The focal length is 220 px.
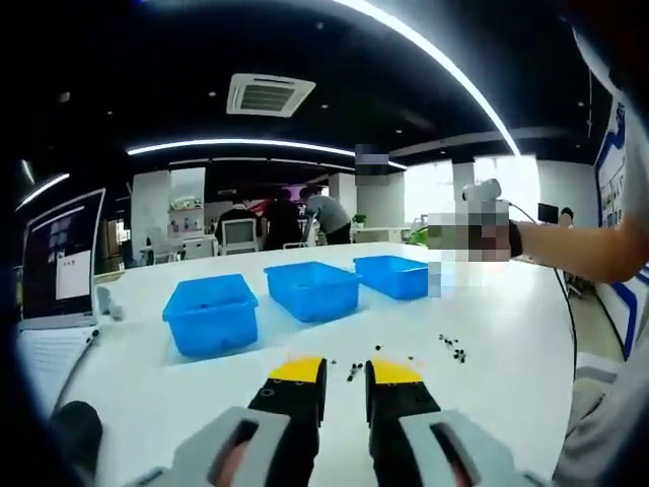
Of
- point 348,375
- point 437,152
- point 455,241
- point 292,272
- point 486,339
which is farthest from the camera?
point 437,152

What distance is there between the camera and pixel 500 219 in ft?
0.925

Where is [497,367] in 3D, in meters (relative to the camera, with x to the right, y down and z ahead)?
(0.168, 0.111, 0.160)

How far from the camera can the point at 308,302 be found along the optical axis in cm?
29.5

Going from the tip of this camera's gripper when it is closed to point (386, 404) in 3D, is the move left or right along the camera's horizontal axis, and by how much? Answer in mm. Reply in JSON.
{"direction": "right", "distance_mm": 21}

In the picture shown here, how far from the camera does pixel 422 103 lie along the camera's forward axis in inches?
87.51

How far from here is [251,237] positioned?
2532mm

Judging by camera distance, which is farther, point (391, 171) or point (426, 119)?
point (391, 171)

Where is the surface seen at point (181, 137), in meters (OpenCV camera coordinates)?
(-2.605, -2.069, 2.328)

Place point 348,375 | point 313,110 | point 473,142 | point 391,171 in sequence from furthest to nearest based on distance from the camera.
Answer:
point 391,171
point 473,142
point 313,110
point 348,375

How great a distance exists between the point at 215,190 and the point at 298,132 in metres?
2.322

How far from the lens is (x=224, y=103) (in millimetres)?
1887

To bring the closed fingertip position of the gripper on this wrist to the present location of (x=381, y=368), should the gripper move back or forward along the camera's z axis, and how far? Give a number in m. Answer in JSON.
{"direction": "back", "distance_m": 0.029}

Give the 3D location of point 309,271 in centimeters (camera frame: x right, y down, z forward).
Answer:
(-6.4, 1.8, 46.3)

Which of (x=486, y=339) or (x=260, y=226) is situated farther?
(x=260, y=226)

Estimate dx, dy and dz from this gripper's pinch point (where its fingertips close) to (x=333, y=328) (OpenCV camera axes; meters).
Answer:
(-0.005, 0.039, 0.160)

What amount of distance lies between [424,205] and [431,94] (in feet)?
9.096

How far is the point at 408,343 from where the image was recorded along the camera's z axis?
237 mm

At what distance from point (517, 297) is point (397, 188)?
4.964 m

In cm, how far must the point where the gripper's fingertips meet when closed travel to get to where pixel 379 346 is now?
12.5

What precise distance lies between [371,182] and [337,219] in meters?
3.192

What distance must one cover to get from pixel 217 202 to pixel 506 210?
4972mm

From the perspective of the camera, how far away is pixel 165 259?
192.1 cm

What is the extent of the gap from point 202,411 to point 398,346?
0.217 m

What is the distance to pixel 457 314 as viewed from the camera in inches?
11.94

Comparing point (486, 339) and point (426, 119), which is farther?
point (426, 119)

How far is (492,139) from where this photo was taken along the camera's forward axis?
2.650m
